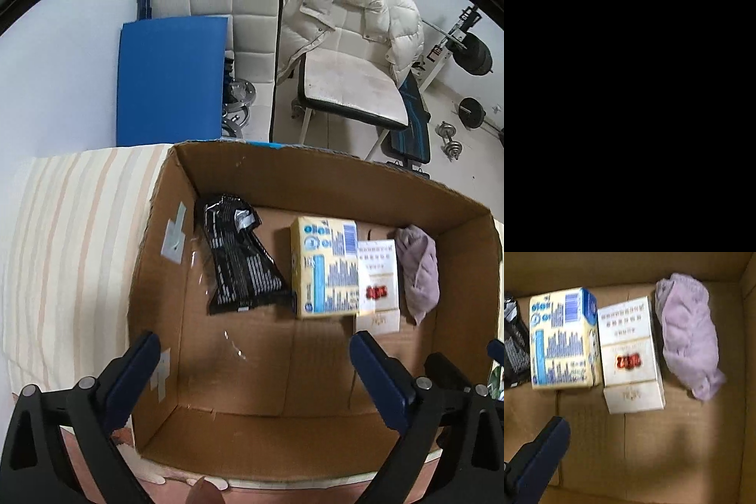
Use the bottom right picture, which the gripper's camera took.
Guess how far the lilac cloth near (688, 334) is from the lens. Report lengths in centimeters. approx. 17.8 cm
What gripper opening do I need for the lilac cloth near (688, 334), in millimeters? approx. 44 mm
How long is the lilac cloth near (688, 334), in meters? approx. 0.116 m
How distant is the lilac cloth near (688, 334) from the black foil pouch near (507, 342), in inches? approx. 7.8 in
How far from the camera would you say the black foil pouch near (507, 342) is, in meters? approx. 0.213 m
